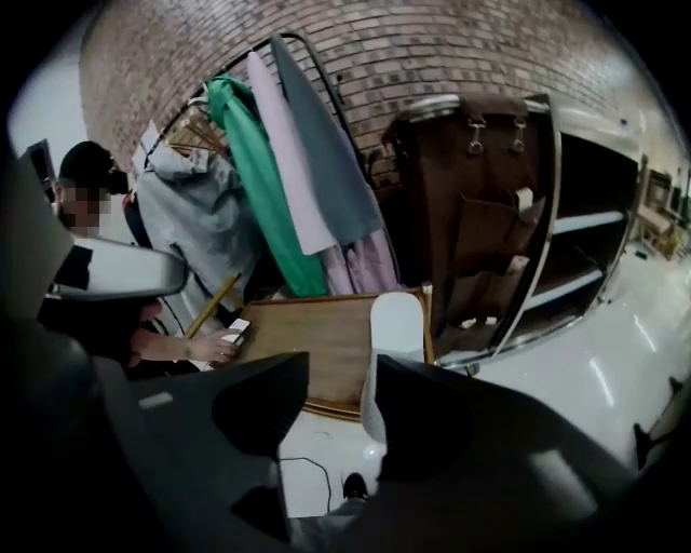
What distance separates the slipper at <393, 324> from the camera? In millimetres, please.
About 339 mm.
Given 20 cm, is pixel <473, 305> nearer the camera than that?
No.
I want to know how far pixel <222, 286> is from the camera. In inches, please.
About 21 in.
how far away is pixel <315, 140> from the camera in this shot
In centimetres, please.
About 25 cm.
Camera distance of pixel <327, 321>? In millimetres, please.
About 436 mm.
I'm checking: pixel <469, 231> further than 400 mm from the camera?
No.
